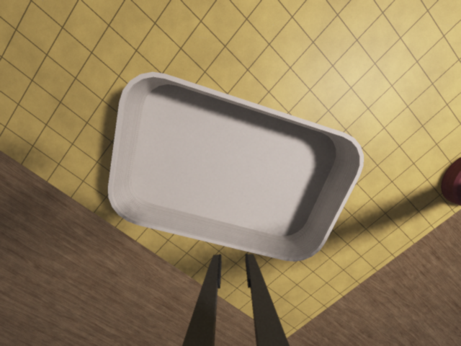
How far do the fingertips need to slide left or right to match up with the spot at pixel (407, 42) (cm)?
Right 23.1 centimeters.
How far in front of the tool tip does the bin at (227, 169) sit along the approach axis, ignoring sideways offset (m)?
0.189 meters.
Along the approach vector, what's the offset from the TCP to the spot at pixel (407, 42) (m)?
0.206 meters.
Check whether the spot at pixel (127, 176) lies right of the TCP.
No.
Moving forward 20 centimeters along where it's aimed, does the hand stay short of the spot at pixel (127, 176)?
No.
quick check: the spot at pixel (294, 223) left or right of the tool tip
Right.
